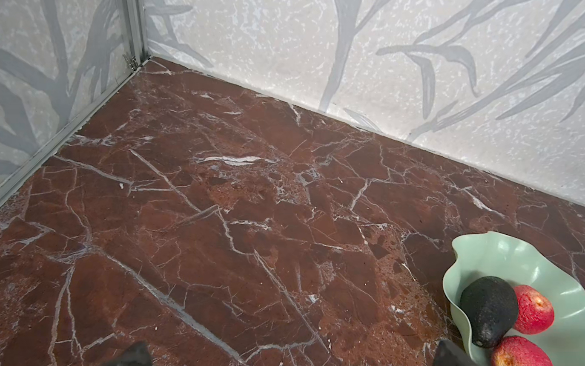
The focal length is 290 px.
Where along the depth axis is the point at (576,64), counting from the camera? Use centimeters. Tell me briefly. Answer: Relative to the camera, the point at (576,64) sits at a depth of 50.2cm.
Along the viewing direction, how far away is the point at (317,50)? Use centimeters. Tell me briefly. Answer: From the viewpoint of this photo, the point at (317,50) is 55.1cm away.
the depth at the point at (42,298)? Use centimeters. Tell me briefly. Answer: Along the camera's viewing axis, the point at (42,298) is 27.6cm out.
